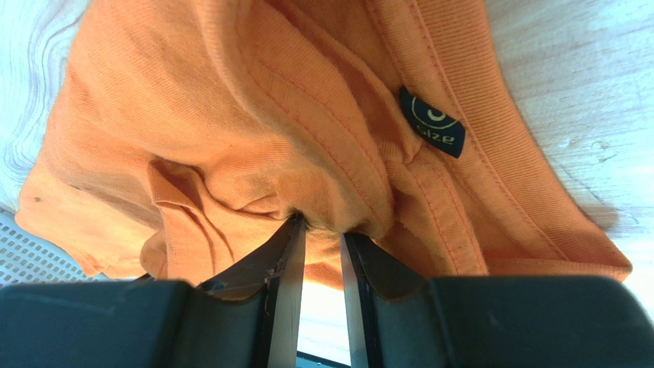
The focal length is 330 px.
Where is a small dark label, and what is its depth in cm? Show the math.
Location: (437, 127)
Edges: (400, 105), (463, 144)
Apparent size = √((463 − 400)² + (144 − 105)²) = 74 px
Actual size ≈ 2.0 cm
Depth = focal length × actual size ÷ apparent size = 330 × 2.0 ÷ 74 = 8.9 cm
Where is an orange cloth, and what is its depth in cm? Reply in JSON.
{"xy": [228, 125], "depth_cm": 10.5}
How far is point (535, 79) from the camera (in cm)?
7.5
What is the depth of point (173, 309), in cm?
3.3
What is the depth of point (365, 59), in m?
0.087
